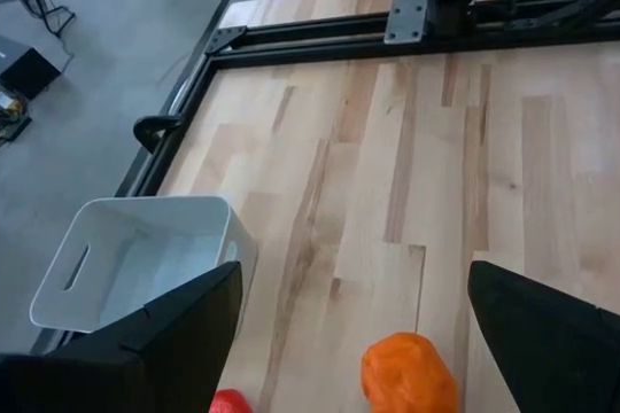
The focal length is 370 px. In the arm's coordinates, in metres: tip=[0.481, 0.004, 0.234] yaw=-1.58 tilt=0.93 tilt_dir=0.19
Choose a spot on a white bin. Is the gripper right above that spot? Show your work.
White bin: at (137, 258)
Where the gripper would land: (407, 370)
Error right in the picture ≈ -0.311 m
Error up in the picture ≈ 0.147 m
Picture right, in the arm's axes = (cos(yaw), sin(yaw)) = (cos(-1.58), sin(-1.58)) = (-0.009, -1.000)
Picture up, in the arm's axes = (-sin(yaw), cos(yaw)) = (1.000, -0.009)
Move = error right × picture right + error up × picture up = -0.311 × (-0.009, -1.000) + 0.147 × (1.000, -0.009) = (0.150, 0.310) m
Goal = tip + move = (0.481, 0.004) + (0.150, 0.310) = (0.631, 0.314) m
Length of the move = √(0.150² + 0.310²) = 0.344 m
Lined up (within 0.02 m)? 0.344 ≥ 0.02, so no
